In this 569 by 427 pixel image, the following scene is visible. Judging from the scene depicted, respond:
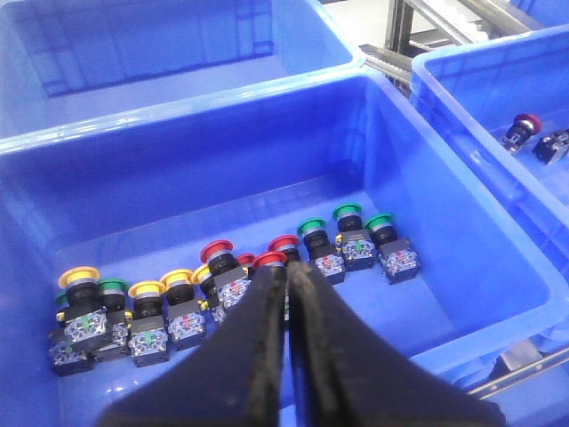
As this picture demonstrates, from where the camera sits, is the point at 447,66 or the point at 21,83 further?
the point at 21,83

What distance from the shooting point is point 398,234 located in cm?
52.9

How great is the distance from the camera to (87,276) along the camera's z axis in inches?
17.31

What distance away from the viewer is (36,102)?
0.64m

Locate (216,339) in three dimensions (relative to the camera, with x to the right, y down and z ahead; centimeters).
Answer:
(-1.3, 2.7, 8.0)

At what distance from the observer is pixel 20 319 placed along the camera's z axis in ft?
1.27

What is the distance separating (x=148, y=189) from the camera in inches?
20.06

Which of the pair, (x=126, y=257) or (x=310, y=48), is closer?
(x=126, y=257)

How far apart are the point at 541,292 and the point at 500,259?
0.04 metres

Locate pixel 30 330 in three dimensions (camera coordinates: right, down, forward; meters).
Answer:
(-0.233, 0.125, 0.401)

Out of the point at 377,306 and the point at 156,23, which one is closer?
the point at 377,306

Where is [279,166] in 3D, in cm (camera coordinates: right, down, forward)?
(-0.7, -3.5, 56.3)

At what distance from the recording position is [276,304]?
103 millimetres

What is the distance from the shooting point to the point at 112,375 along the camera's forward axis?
0.43 metres

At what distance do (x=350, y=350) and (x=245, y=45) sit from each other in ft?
2.52

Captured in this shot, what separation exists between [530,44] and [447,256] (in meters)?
0.32

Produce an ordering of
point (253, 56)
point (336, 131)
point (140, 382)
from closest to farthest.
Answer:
point (140, 382) < point (336, 131) < point (253, 56)

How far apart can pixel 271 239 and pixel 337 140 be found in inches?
6.04

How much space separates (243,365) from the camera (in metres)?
0.07

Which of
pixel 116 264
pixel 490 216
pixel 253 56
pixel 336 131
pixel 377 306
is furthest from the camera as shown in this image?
pixel 253 56

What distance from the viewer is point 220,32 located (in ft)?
2.46

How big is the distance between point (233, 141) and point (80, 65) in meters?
0.37

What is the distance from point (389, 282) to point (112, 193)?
0.33 metres
